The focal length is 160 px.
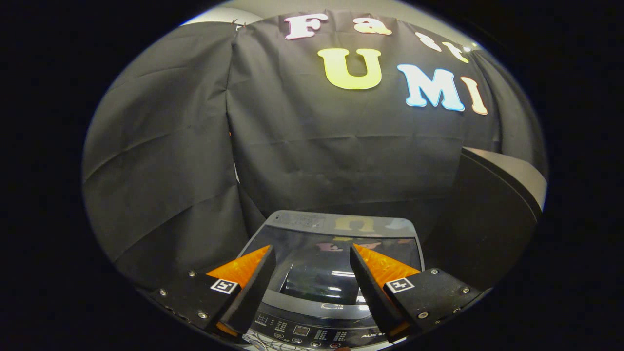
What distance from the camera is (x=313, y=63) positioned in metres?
0.574

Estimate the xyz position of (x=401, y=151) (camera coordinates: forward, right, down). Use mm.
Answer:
(695, 415, -173)

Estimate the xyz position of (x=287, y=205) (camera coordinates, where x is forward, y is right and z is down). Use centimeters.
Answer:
(78.7, -14.6, 13.5)

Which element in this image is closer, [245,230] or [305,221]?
[305,221]

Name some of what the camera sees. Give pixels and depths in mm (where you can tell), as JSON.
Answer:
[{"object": "black cloth backdrop", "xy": [317, 161], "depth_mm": 743}, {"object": "washing machine", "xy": [331, 273]}, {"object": "control panel", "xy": [312, 334]}]

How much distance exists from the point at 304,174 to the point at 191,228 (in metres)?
0.601

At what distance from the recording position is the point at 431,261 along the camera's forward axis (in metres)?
0.782

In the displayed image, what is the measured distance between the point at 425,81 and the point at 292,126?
762 millimetres

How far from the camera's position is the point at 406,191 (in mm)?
755

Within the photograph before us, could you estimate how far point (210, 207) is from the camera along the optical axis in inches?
22.26

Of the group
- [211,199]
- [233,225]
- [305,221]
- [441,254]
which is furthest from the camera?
[441,254]

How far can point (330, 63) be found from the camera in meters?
0.575

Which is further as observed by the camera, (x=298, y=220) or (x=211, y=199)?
(x=211, y=199)

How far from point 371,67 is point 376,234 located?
843 millimetres

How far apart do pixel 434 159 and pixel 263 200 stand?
92.0 centimetres

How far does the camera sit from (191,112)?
1.423 feet

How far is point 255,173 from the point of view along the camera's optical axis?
703 mm

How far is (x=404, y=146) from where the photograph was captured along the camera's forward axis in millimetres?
684
